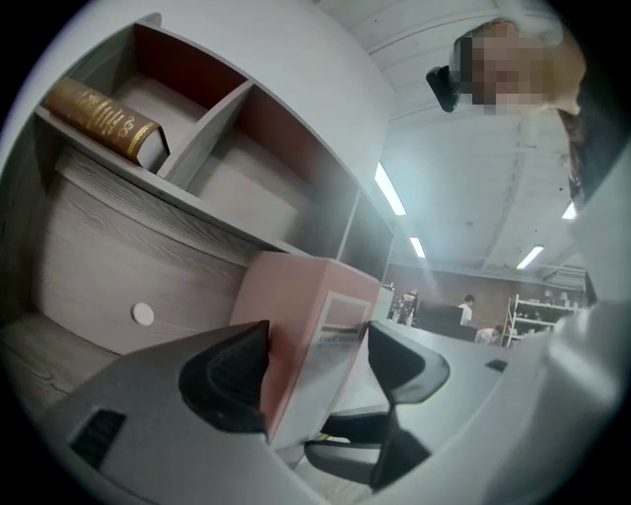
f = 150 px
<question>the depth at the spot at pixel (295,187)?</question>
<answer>0.367 m</answer>
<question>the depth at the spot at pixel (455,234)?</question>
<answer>2.507 m</answer>
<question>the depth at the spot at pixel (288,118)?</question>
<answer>0.207 m</answer>
